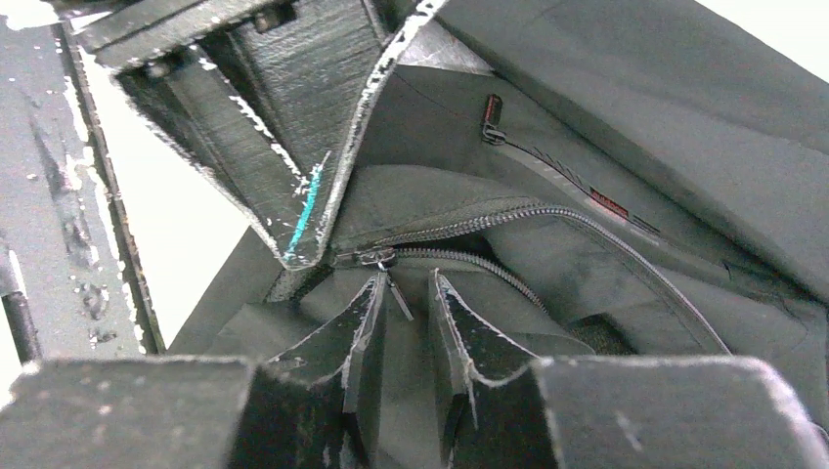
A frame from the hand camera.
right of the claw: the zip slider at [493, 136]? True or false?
True
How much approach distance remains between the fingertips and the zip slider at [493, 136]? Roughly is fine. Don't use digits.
One hundred twelve millimetres
